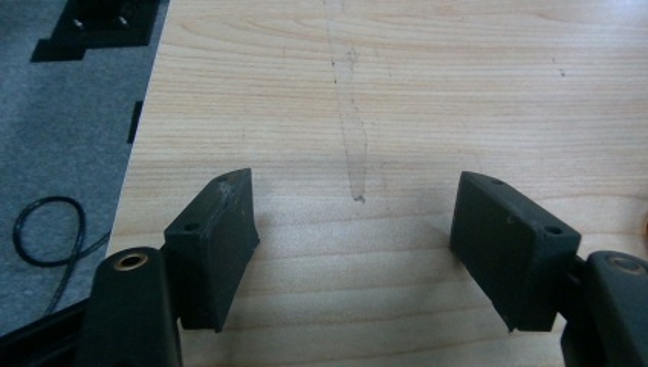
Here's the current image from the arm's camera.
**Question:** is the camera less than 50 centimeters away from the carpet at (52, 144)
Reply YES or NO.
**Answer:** NO.

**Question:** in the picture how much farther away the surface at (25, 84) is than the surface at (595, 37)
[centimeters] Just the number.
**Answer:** 78.8

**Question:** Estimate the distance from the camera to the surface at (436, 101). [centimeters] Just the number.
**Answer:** 13.8

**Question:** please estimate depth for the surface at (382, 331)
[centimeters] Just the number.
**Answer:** 9.7

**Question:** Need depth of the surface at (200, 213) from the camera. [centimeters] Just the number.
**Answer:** 7.1

